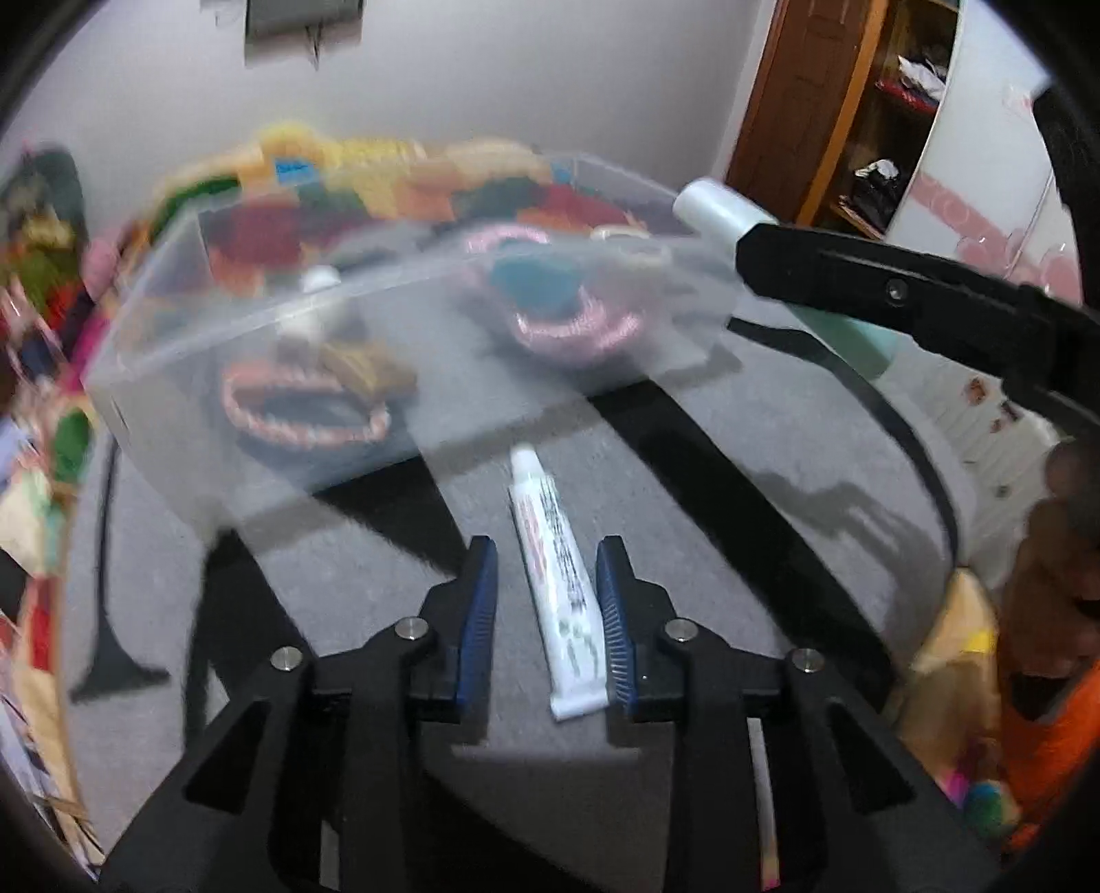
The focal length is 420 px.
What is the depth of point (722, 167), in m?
1.890
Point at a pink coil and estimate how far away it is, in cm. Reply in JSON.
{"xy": [570, 317], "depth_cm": 13.8}
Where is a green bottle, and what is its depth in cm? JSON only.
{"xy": [722, 213], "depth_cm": 8.9}
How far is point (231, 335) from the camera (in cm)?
7.5
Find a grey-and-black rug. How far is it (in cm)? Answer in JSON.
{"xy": [790, 481], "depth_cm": 16.3}
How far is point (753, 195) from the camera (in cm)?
178.7
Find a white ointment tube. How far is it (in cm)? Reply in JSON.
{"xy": [558, 591], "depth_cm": 11.2}
